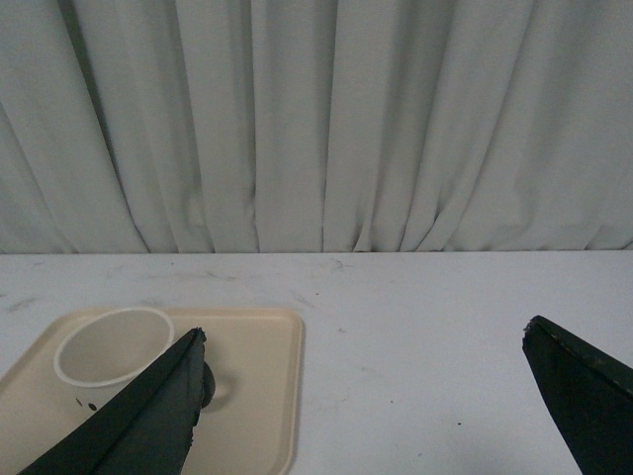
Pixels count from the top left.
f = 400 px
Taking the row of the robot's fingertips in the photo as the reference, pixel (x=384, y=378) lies below it.
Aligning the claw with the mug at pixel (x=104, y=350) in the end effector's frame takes 8.5 in to the left and 8.4 in down.
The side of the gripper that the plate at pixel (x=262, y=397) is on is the left.
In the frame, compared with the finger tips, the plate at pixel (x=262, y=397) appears lower.
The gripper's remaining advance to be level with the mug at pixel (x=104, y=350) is 7.9 in.
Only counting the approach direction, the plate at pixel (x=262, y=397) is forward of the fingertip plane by 7.2 in.
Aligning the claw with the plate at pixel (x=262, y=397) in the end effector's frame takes 2.5 in to the left and 10.1 in down.
